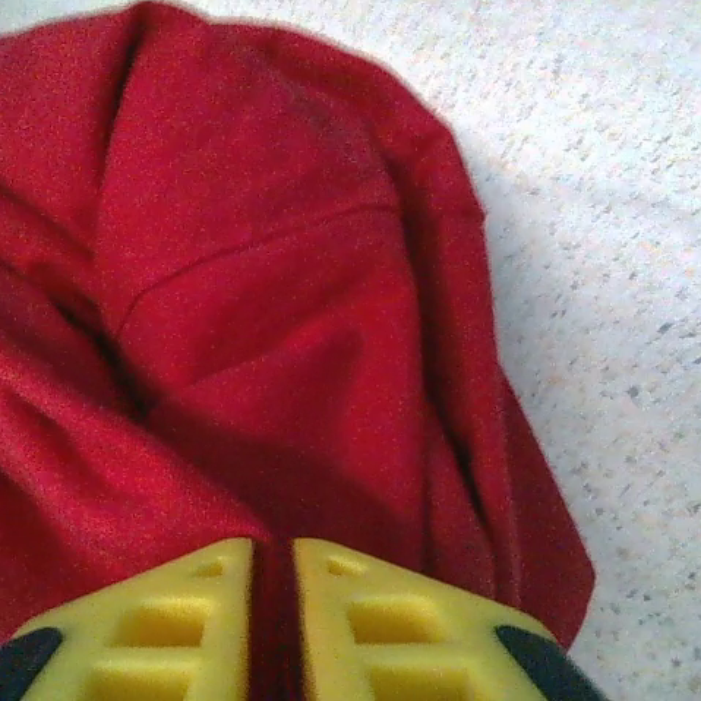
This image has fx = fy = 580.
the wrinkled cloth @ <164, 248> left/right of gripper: left
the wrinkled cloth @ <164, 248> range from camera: 0.152 meters
